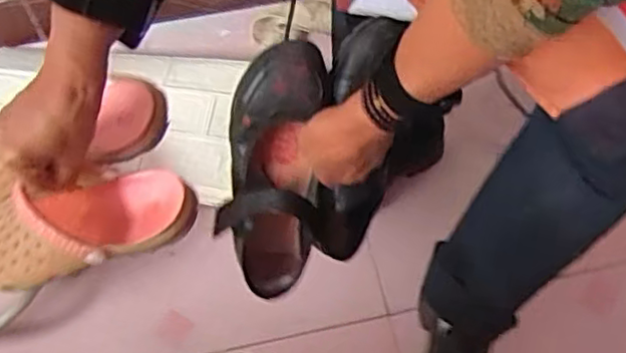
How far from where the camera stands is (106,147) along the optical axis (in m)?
0.623

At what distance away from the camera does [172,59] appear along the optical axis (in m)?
1.091

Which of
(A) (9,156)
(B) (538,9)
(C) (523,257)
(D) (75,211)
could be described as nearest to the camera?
(B) (538,9)

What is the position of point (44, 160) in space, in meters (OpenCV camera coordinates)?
(-0.215, -0.012, 0.524)

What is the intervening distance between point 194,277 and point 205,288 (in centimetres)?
2.3

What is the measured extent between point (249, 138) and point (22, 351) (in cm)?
53.3

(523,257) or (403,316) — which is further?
(403,316)

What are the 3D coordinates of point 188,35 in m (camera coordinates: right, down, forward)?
(-0.214, -0.241, 1.118)

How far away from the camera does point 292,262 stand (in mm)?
647

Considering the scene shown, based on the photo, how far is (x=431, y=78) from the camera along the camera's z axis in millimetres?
429

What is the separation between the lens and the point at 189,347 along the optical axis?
35.72 inches

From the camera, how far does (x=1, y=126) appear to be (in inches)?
20.43

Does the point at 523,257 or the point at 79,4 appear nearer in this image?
the point at 79,4

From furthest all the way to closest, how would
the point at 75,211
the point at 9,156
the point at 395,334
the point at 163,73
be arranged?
the point at 163,73 > the point at 395,334 > the point at 75,211 > the point at 9,156

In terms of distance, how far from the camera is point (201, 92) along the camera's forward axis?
3.397 feet

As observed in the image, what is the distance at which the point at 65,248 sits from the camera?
55.1 centimetres

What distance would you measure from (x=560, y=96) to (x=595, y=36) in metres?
0.062

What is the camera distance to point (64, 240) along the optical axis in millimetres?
547

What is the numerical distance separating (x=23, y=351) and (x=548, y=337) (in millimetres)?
728

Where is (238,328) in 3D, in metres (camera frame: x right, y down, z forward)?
(-0.108, 0.220, 0.945)

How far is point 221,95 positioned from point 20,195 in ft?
1.699

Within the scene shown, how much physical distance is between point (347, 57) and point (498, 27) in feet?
0.770

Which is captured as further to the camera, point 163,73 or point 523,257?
point 163,73
